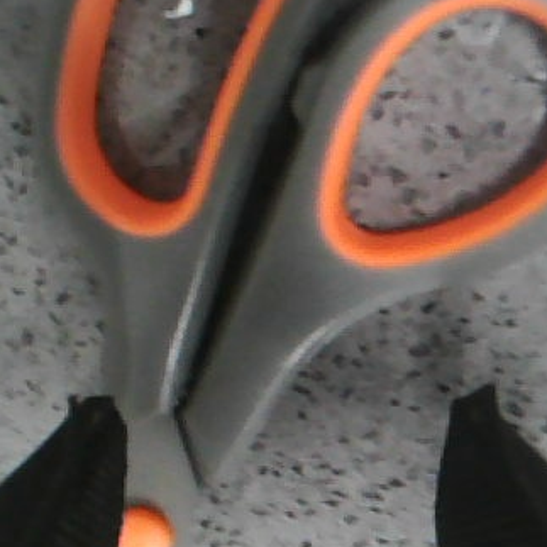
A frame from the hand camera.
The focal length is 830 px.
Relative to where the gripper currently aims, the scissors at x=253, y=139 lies 0.4 centimeters left and 4.3 centimeters up.
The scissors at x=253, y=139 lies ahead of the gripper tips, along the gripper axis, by 1.1 centimeters.
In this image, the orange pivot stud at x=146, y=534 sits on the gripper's left.
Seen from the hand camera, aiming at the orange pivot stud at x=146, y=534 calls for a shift down.
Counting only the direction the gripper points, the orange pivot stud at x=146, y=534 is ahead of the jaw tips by 1.2 centimeters.
